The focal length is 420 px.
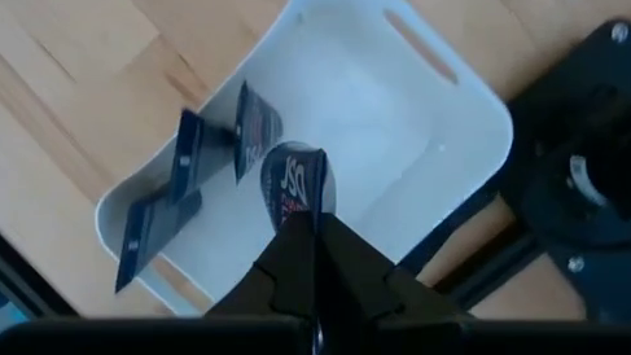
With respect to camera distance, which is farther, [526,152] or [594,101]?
[526,152]

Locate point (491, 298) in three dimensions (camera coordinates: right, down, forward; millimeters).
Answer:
(129, 89, 326)

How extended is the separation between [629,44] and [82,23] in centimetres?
35.1

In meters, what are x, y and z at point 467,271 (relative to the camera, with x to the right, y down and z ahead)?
(0.106, 0.066, 0.311)

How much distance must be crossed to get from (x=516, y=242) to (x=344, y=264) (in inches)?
10.38

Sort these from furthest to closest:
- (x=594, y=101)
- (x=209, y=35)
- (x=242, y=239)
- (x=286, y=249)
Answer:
1. (x=242, y=239)
2. (x=209, y=35)
3. (x=594, y=101)
4. (x=286, y=249)

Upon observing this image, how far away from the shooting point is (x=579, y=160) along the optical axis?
0.247 meters

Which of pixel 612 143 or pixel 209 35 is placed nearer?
pixel 612 143

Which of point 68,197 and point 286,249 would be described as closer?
point 286,249

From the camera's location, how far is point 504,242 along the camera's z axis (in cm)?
30.9

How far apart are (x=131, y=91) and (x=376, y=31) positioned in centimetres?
16.7

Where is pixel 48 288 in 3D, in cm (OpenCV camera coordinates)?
(-20.1, 8.4, 30.0)

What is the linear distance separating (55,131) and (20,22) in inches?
3.01

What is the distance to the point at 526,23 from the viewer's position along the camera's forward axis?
0.291 m

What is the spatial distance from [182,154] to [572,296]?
30.4cm

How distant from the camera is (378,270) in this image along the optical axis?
0.247 ft

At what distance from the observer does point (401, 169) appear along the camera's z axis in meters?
0.300

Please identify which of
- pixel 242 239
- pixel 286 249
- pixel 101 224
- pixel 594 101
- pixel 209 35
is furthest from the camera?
pixel 242 239

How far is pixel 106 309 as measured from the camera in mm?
305

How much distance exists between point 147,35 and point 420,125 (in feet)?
0.642

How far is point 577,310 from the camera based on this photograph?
335mm

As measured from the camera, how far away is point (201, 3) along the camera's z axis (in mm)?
270

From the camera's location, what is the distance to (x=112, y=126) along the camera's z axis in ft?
0.920
